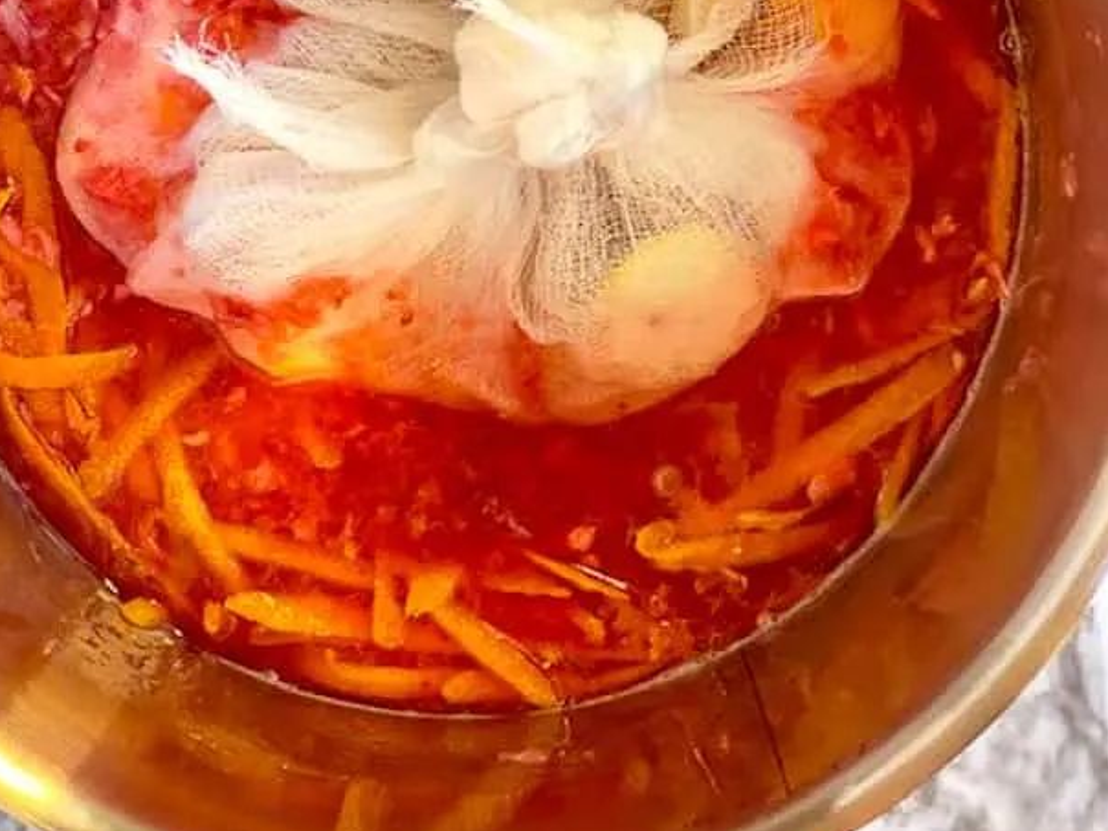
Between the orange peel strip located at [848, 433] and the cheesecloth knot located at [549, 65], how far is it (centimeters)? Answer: 9.4
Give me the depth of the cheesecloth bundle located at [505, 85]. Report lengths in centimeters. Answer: 59.6
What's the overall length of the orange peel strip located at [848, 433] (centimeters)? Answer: 6.9
